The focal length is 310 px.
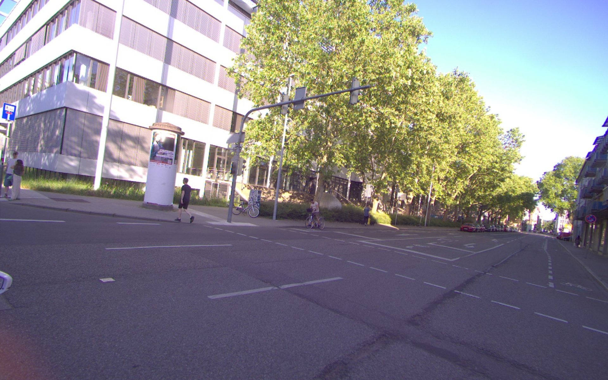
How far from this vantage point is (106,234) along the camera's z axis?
26.1ft

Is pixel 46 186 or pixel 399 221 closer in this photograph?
pixel 46 186

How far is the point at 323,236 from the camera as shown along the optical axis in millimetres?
14032

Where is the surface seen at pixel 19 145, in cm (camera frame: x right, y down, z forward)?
(-2666, -473, 2917)

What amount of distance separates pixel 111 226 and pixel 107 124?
13.4 meters

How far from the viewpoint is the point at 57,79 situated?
23312 mm

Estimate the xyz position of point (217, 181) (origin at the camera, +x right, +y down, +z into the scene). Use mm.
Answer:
(-8248, -1529, 29275)

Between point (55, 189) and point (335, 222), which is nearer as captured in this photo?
point (55, 189)

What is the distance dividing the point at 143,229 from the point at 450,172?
39.8 meters

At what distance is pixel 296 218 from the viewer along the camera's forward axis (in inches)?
832

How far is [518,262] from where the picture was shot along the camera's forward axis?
47.7 ft

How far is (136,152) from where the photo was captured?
2495 centimetres

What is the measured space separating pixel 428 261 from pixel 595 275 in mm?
8491

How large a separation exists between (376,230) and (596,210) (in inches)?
756

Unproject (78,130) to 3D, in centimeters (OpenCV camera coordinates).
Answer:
(-1582, -453, 2181)

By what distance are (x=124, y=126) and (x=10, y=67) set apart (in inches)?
934

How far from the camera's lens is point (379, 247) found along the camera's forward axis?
41.6ft

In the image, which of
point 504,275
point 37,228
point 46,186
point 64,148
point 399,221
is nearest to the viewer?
point 37,228

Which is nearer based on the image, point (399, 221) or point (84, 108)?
point (84, 108)

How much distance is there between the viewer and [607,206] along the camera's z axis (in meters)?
23.1

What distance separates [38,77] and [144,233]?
28.6 m

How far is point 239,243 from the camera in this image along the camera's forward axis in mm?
9124

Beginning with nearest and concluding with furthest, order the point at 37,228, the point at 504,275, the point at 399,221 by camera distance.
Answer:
the point at 37,228
the point at 504,275
the point at 399,221
